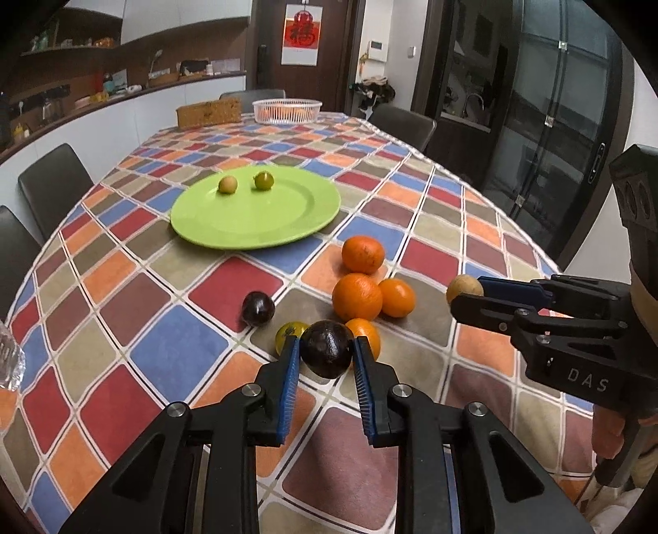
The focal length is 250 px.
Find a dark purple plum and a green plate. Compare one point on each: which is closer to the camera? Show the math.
Dark purple plum: pixel (327, 348), depth ≈ 10.7 cm
Green plate: pixel (255, 221), depth ≈ 28.8 cm
Compare the depths: 10.7 < 28.8
Closer: dark purple plum
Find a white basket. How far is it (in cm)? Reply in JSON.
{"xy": [287, 110], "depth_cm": 73.2}
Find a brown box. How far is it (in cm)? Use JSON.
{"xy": [209, 112], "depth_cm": 71.8}
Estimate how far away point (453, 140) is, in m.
1.821
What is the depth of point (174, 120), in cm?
137.7
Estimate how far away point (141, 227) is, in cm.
27.5
